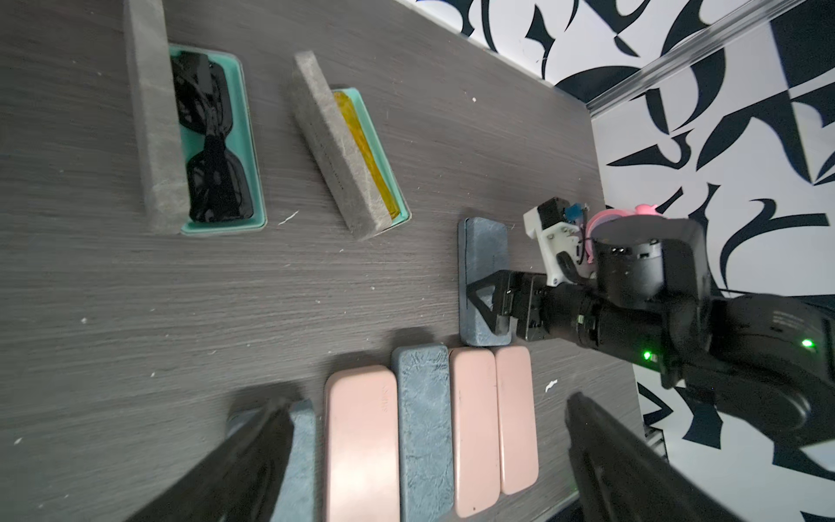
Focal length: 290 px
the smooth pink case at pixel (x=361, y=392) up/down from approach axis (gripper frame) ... down: 146 mm
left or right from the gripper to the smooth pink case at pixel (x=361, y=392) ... left
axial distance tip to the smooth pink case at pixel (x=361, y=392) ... 128 mm
